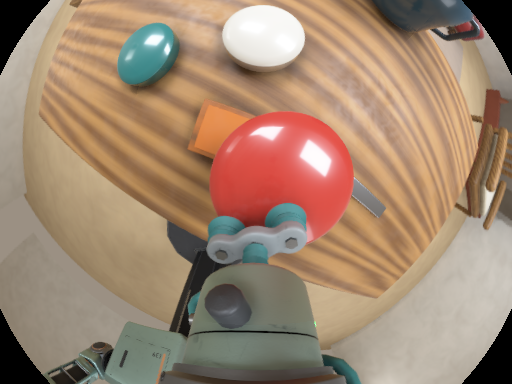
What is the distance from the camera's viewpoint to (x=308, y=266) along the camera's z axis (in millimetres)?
360

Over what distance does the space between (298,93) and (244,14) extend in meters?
0.152

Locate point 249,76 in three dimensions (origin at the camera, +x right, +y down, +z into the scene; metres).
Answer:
(-0.010, -0.175, 0.216)

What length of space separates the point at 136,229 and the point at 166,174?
1.419 metres

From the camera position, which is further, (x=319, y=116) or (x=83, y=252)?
(x=83, y=252)

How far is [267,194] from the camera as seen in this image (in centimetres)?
12.0

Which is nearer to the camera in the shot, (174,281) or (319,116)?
(319,116)

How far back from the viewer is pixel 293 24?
0.495 feet

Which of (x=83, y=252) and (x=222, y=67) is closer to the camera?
(x=222, y=67)

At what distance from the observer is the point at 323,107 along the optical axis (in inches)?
9.18

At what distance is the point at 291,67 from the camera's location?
0.687 ft

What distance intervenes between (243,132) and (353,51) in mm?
284

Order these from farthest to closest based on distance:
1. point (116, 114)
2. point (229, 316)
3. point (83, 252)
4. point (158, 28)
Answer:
1. point (83, 252)
2. point (116, 114)
3. point (158, 28)
4. point (229, 316)

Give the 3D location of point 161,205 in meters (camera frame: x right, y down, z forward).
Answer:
(-0.186, 0.027, 0.298)

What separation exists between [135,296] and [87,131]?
2743 mm

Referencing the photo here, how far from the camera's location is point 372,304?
1.905m

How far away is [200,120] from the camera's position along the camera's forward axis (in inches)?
8.51

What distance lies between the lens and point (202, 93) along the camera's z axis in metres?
0.225

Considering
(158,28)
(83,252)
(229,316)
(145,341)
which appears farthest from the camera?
(83,252)

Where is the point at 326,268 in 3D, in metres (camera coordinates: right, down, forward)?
(0.175, 0.190, 0.366)

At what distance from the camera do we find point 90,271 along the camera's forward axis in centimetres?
168.0

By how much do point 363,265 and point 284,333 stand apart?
0.472 m

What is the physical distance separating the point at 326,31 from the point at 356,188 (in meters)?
0.293
